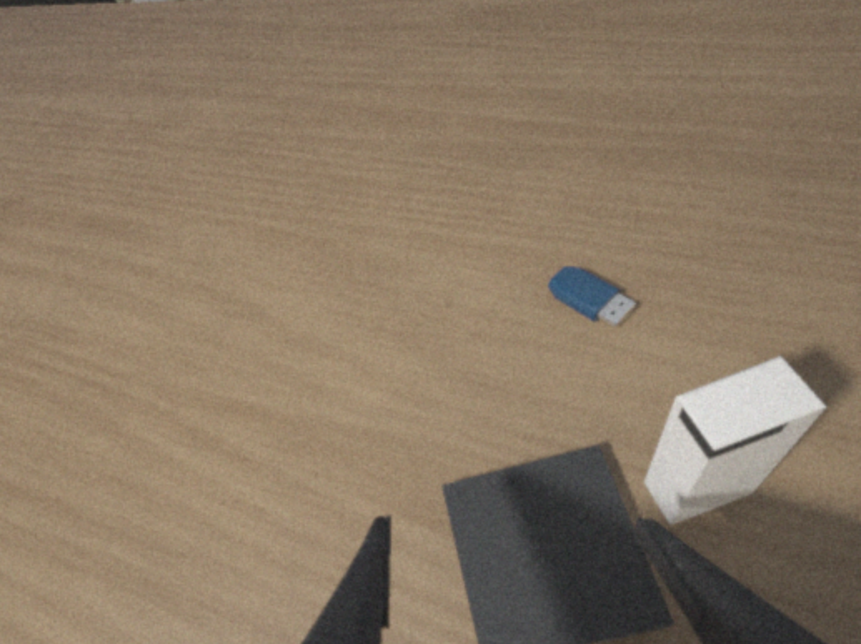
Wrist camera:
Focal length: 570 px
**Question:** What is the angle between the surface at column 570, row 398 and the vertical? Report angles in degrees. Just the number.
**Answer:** 90

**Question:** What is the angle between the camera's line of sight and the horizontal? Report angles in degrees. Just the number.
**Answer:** 54

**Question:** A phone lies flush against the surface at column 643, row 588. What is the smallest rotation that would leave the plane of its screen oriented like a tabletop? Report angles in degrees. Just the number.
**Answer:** 0

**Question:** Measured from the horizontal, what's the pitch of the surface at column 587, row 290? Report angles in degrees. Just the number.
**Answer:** 1

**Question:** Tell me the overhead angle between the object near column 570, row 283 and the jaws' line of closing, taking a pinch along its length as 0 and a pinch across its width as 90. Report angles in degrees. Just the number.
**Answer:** 47

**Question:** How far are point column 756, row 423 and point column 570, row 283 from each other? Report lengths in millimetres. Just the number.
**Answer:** 119

